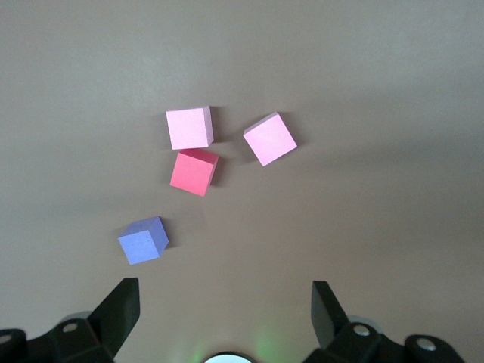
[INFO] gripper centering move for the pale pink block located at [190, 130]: left by 7.3 centimetres, up by 12.1 centimetres
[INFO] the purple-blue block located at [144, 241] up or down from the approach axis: down
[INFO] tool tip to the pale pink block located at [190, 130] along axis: 30.4 centimetres
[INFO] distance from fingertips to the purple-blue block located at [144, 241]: 40.3 centimetres
